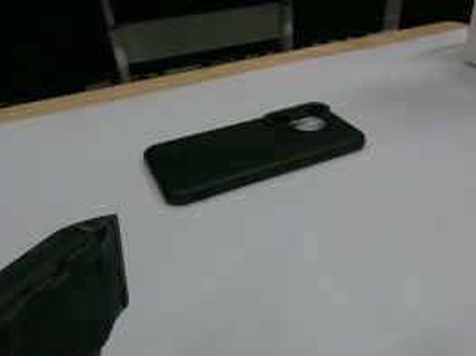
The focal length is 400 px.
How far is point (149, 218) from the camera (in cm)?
25.4
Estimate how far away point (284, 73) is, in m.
0.45
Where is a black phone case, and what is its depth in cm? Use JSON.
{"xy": [206, 164], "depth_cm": 28.7}
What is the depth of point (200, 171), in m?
0.28
